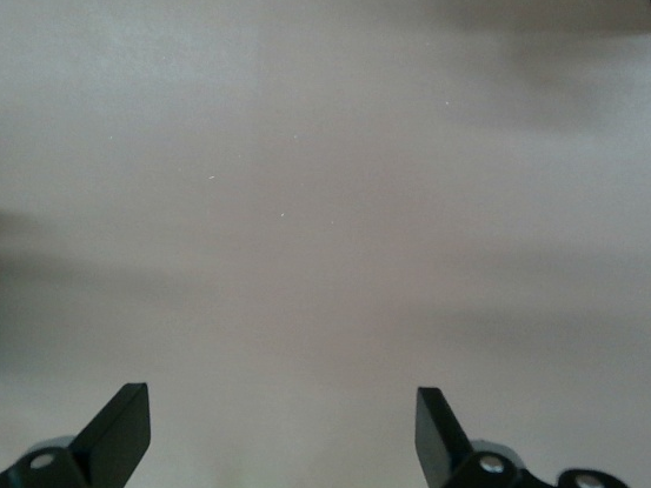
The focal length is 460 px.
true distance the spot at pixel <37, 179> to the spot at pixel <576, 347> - 69.6 cm
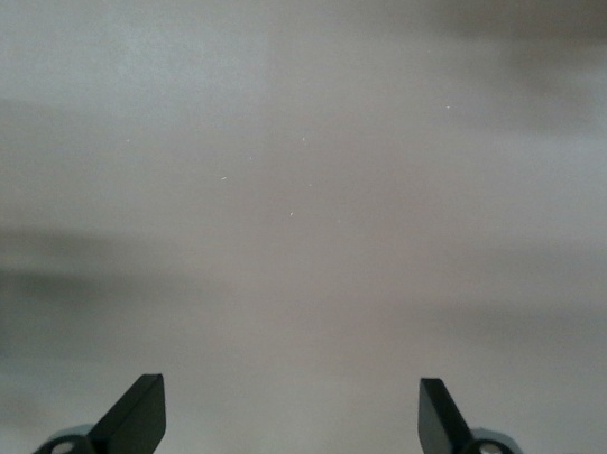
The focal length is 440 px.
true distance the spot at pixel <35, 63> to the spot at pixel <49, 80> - 2.6 cm
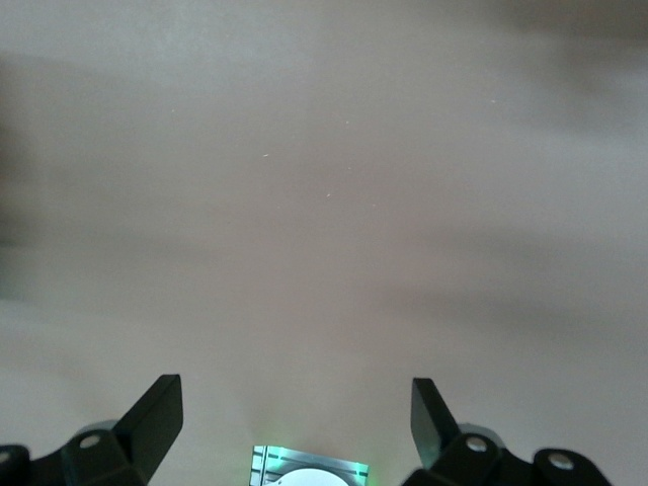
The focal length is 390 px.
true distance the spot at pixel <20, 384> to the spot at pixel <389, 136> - 72.4 cm
